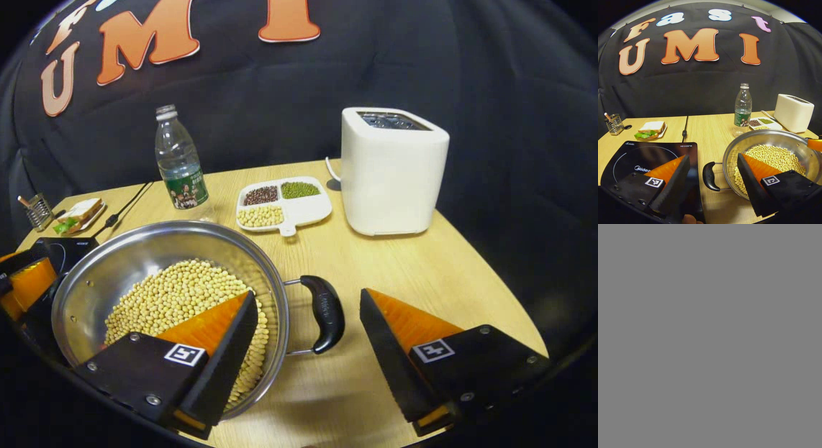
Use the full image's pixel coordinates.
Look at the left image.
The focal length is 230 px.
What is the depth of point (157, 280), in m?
0.221
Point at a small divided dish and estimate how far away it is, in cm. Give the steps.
Position in the image: (282, 202)
Edge pixels: (236, 216), (330, 200)
Span in the image = sqrt((330 - 236)^2 + (216 - 200)^2) = 95 px
Real span: about 15.4 cm
Distance from the camera = focal length * real span / span in the image = 230 * 15.4 / 95 = 37.3 cm
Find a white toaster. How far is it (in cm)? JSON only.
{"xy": [394, 170], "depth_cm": 24.2}
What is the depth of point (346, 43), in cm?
49.0
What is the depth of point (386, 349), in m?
0.085
